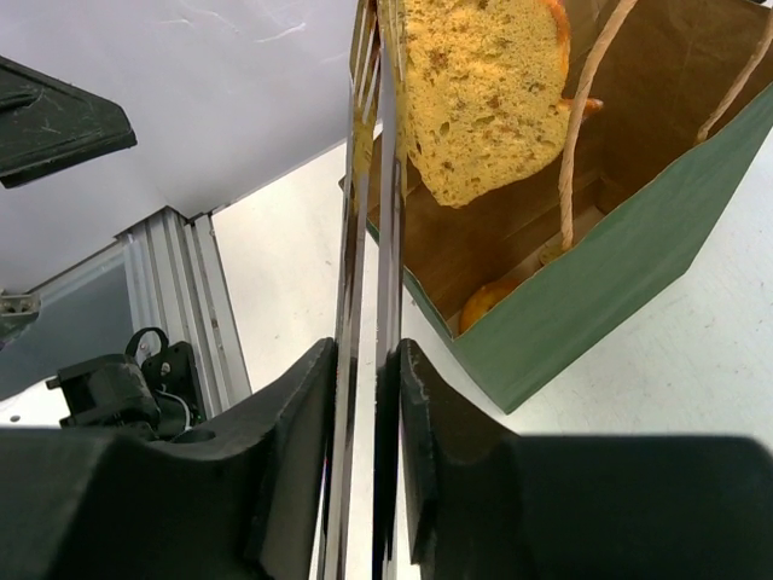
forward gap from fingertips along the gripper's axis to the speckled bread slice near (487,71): 9.7 centimetres
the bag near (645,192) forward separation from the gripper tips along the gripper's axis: 8.0 centimetres
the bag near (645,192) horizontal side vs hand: Right
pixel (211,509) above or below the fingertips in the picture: Below
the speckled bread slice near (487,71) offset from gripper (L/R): Right by 4.4 centimetres
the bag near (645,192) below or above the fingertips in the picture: Above
